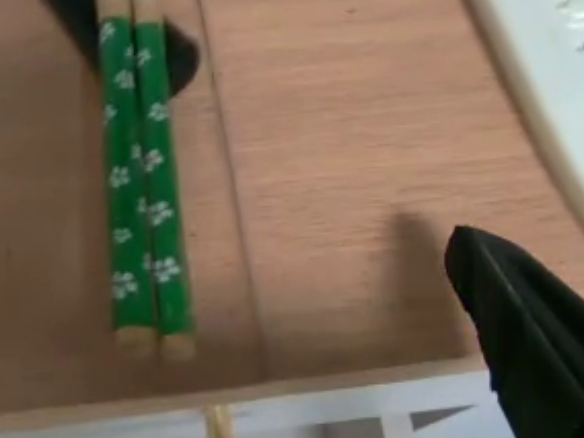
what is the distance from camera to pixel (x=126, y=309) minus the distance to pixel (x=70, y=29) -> -0.036 m
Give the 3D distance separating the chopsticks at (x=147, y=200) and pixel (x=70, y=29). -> 0.055 m
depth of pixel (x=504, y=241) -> 0.130 m
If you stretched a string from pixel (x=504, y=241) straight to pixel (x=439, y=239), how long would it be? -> 0.026 m
